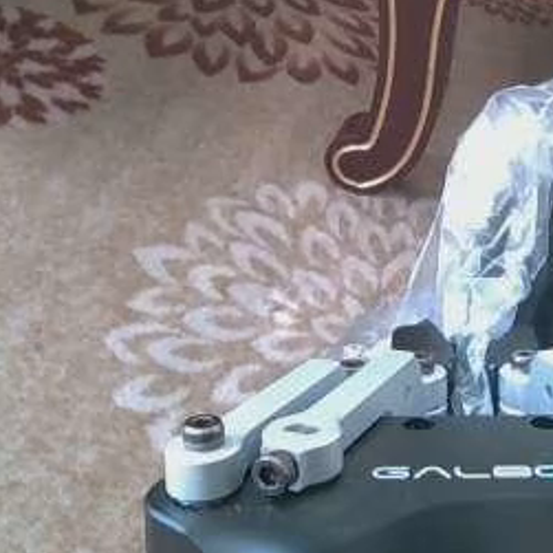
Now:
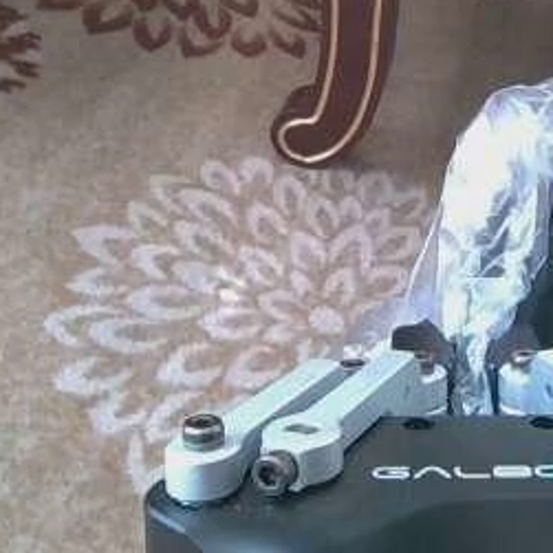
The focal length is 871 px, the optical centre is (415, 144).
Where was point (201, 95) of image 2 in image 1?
[257, 120]
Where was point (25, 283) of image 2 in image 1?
[88, 299]
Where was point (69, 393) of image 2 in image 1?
[128, 409]
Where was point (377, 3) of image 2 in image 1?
[434, 33]
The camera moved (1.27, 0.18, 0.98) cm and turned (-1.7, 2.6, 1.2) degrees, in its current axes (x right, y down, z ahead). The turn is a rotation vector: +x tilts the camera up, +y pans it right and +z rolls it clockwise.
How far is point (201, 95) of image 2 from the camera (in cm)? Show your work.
Match in image 1: (257, 120)
Lens distortion: small
Corrected for the turn = (257, 120) rotated by (1.7, -2.6, -1.2) degrees = (215, 98)
Parallax in x = 215 - 201 = 14 px
Pixels from centre = 215 - 415 = -200 px
Depth = (focal length · move right - pixels from centre · move ahead) / parallax = (871 · 1.27 - (-200) · 0.98) / 14 = (1106.17 - (-196)) / 14 = 1302.17 / 14 = 93.0 cm
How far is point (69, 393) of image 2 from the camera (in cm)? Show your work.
Match in image 1: (128, 409)
Lens distortion: small
Corrected for the turn = (128, 409) rotated by (1.7, -2.6, -1.2) degrees = (92, 391)
Parallax in x = 92 - 69 = 23 px
Pixels from centre = 92 - 415 = -323 px
Depth = (focal length · move right - pixels from centre · move ahead) / parallax = (871 · 1.27 - (-323) · 0.98) / 23 = (1106.17 - (-316.54)) / 23 = 1422.71 / 23 = 61.9 cm
